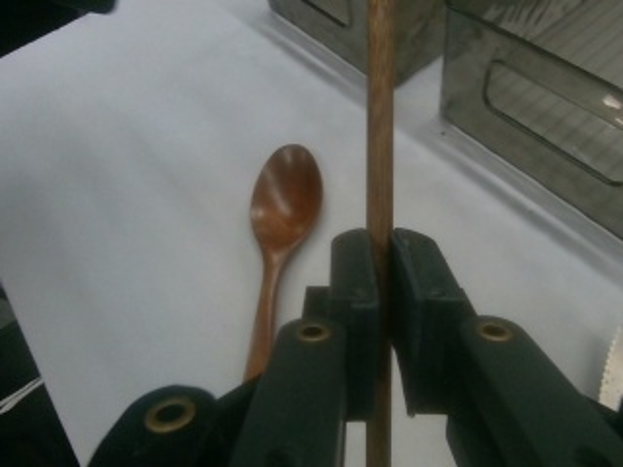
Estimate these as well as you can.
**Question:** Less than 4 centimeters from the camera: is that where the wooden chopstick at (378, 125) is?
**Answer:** no

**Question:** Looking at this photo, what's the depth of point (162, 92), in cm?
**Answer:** about 32.5 centimeters

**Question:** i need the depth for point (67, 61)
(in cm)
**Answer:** about 36.8 centimeters

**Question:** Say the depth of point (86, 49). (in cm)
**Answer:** about 37.2 centimeters

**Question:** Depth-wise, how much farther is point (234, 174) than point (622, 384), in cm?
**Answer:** about 11.3 centimeters

